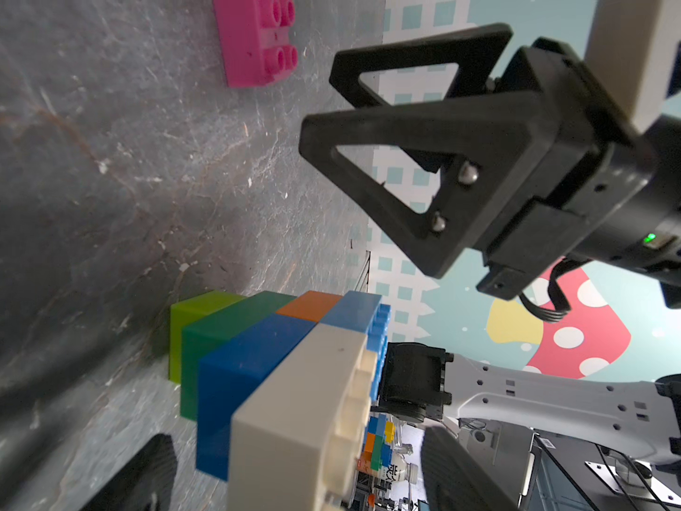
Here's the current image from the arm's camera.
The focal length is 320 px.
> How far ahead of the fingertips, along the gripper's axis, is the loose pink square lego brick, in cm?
about 9.6 cm
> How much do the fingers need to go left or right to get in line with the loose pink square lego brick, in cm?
left: 1.5 cm
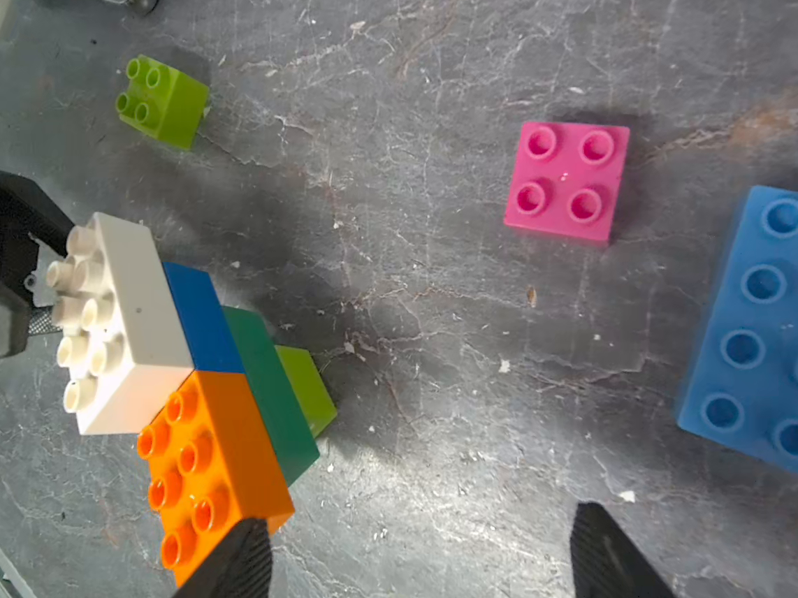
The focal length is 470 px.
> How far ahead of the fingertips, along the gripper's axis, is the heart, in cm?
about 5.3 cm
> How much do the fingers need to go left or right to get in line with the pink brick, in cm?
right: 4.7 cm
